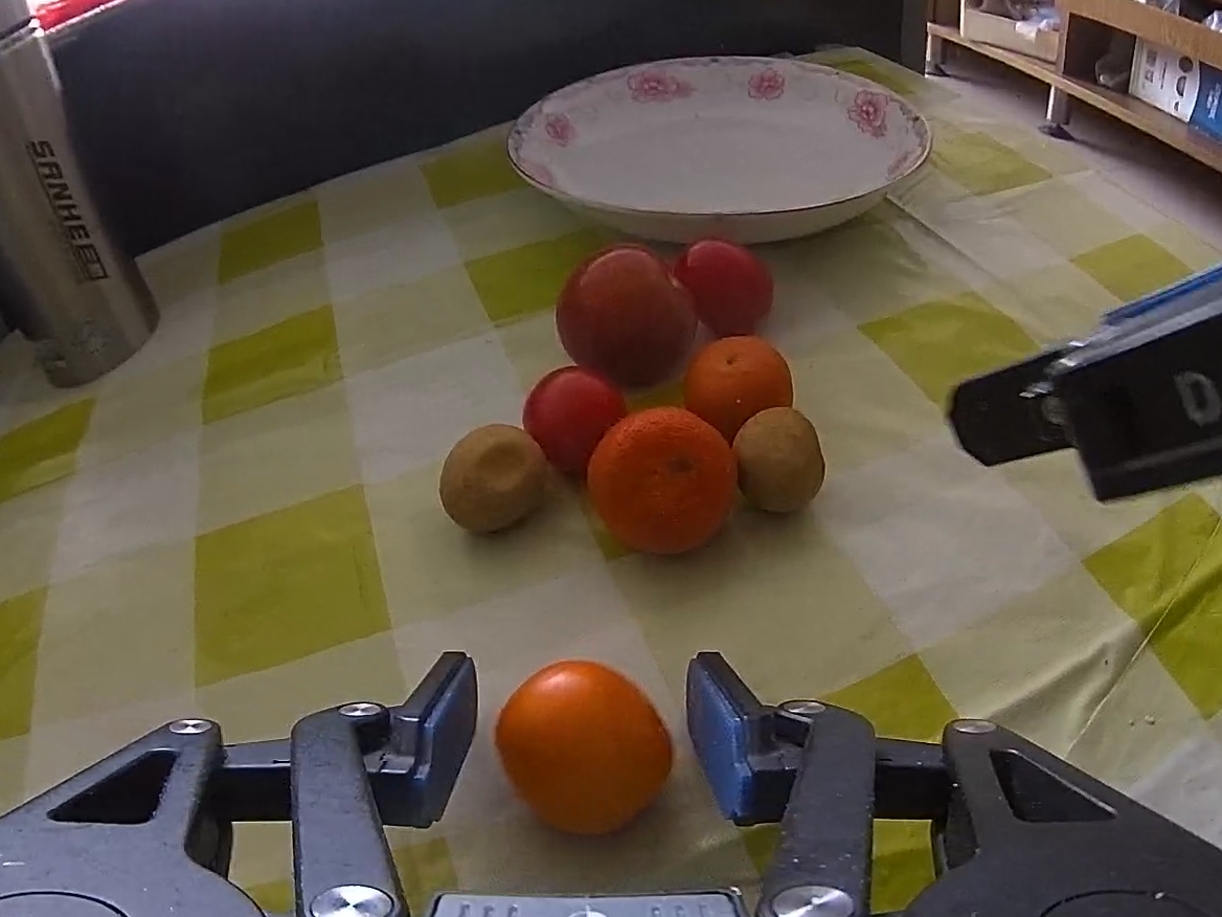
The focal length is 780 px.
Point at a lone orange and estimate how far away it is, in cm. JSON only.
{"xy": [585, 746], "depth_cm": 13.9}
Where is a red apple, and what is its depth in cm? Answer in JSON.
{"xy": [627, 317], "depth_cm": 22.8}
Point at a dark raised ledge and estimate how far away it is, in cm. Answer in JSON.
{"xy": [485, 29], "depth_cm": 37.0}
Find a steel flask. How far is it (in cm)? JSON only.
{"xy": [30, 181], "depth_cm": 23.8}
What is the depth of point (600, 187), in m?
0.33
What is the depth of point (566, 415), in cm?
21.4
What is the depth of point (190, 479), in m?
0.24
